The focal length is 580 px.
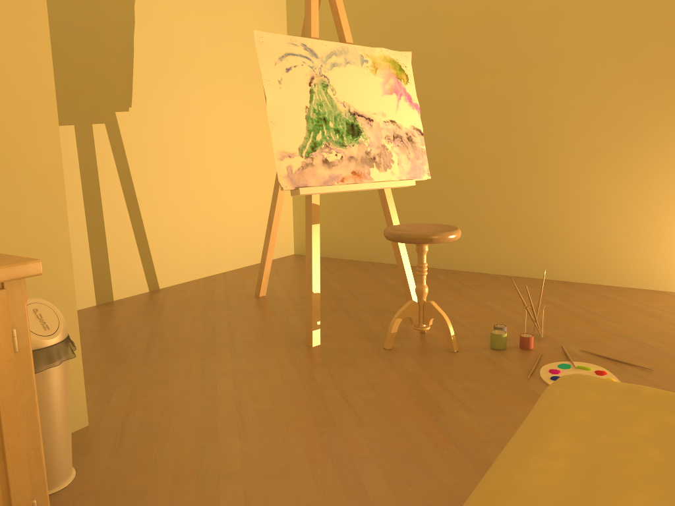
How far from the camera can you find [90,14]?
3388 mm

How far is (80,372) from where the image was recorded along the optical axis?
1947mm

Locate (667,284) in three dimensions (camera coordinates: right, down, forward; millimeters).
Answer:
(2054, 195, 3640)

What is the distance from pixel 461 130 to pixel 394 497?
3158mm

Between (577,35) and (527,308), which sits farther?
(577,35)

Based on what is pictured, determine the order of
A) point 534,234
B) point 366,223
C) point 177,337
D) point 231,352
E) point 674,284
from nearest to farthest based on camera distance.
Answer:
1. point 231,352
2. point 177,337
3. point 674,284
4. point 534,234
5. point 366,223

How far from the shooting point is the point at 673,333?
283 cm

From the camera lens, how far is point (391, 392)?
221 centimetres

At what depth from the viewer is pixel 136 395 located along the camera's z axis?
223 cm

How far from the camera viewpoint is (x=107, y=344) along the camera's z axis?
9.30 feet

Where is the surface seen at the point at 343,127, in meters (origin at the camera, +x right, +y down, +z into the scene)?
(0.03, -0.62, 2.89)

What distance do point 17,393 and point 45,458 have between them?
2.03 feet

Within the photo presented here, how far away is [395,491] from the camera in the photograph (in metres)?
1.57

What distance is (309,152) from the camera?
273cm

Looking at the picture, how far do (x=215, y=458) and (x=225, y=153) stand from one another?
3014 millimetres

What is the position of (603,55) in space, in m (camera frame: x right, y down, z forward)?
(1.65, -1.23, 3.63)

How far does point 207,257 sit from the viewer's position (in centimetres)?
432

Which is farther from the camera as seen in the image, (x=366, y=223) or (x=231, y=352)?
(x=366, y=223)

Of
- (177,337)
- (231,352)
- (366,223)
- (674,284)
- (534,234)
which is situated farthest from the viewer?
(366,223)

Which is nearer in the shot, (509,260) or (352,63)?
(352,63)

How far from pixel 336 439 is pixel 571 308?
1.99m

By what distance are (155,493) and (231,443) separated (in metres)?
0.31

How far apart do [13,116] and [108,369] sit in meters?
1.21
